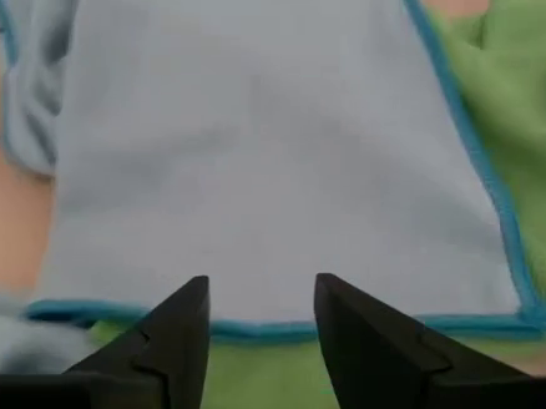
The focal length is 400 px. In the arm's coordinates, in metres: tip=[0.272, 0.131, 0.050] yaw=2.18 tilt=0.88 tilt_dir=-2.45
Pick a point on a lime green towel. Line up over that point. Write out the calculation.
Lime green towel: at (532, 51)
Where the gripper would land: (264, 338)
Gap right in the image ≈ 0.154 m
Gap up in the image ≈ 0.153 m
Image right, in the arm's axes = (cos(yaw), sin(yaw)) = (cos(2.18), sin(2.18)) = (-0.572, 0.820)
Image up, in the arm's axes = (-sin(yaw), cos(yaw)) = (-0.820, -0.572)
Move = gap right × image right + gap up × image up = 0.154 × (-0.572, 0.820) + 0.153 × (-0.820, -0.572) = (-0.214, 0.039) m
Goal = tip + move = (0.272, 0.131) + (-0.214, 0.039) = (0.058, 0.170) m
Length of the move = √((-0.214)² + 0.039²) = 0.218 m
Lined up to begin with (within 0.02 m)? 0.218 ≥ 0.02, so no
